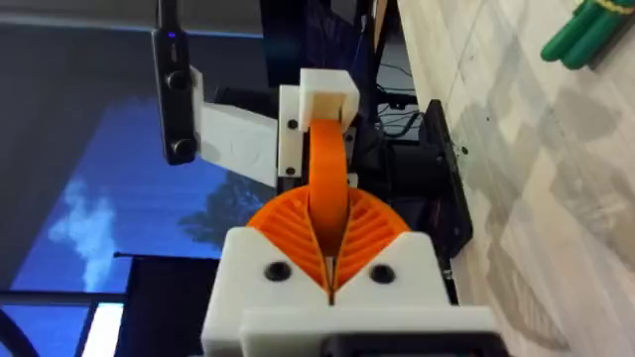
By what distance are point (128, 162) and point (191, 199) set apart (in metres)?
0.538

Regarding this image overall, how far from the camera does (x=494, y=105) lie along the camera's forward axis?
340 mm

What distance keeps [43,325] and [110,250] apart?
1.639 feet

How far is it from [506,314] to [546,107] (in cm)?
17.2

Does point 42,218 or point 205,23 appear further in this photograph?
point 205,23

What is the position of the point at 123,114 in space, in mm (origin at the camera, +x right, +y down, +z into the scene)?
(-1460, -433, 2671)

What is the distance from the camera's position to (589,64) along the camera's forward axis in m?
0.226

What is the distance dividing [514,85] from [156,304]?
1.672 meters

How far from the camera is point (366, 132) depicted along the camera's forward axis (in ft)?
1.099

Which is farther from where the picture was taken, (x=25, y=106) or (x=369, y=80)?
(x=25, y=106)

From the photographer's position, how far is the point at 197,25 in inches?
124.74

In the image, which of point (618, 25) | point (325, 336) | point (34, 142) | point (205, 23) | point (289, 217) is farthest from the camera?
point (205, 23)

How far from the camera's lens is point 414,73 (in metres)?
0.597

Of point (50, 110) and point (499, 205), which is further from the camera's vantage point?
point (50, 110)

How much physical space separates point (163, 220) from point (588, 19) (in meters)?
2.472

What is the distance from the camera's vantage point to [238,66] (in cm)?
303.1

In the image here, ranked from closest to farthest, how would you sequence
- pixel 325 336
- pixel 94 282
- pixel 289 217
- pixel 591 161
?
pixel 325 336 → pixel 289 217 → pixel 591 161 → pixel 94 282

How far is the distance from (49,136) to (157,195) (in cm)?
91.4

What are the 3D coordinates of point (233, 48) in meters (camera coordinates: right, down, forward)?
(-0.762, -1.084, 3.139)

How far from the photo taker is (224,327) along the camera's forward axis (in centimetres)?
11.8

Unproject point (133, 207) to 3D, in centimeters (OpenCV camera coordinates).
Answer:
(-122.5, 22.6, 236.1)

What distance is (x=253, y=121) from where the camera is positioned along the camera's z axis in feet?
1.028

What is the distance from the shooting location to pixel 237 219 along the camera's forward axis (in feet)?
7.811
